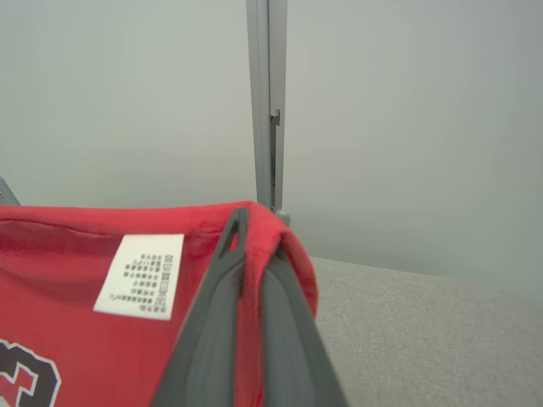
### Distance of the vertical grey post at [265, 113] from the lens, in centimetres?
Estimated at 56.8 centimetres.

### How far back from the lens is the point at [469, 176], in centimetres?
It's roughly 55.2 centimetres from the lens.

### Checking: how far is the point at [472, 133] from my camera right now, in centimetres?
50.5 centimetres.

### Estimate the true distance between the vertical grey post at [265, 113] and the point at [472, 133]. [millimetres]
Around 379 millimetres.

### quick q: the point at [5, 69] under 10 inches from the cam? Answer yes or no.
No

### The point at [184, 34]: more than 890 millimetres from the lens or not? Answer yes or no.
No

